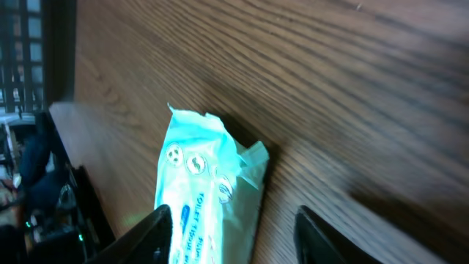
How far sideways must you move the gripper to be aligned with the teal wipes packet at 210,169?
left 12 mm

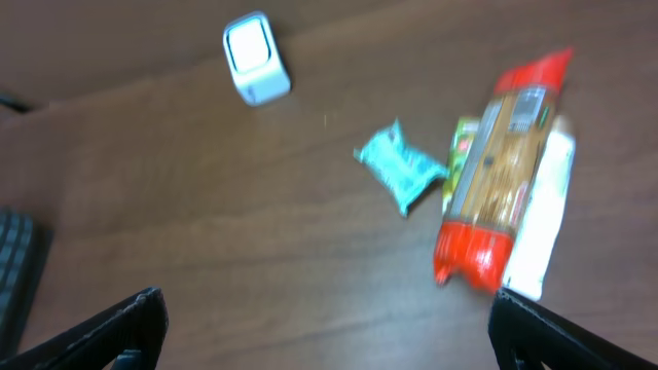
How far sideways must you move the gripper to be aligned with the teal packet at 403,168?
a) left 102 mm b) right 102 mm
b

